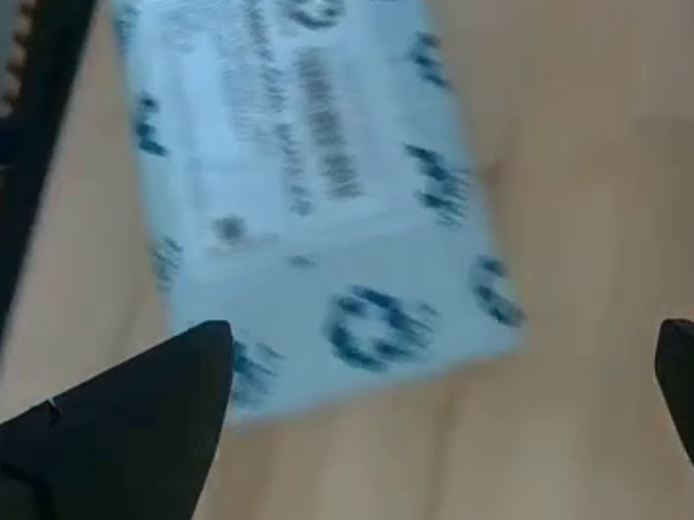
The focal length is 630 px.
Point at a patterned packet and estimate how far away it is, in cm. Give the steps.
Location: (320, 227)
Endpoints: (139, 175), (451, 86)
Span in pixels = √((451 − 139)² + (175 − 86)²) = 324 px
Real span ≈ 10.7 cm
Depth = focal length × real span ÷ span in pixels = 630 × 10.7 ÷ 324 = 20.8 cm
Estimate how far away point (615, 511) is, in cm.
21.4
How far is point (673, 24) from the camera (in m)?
0.238
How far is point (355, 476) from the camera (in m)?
0.227
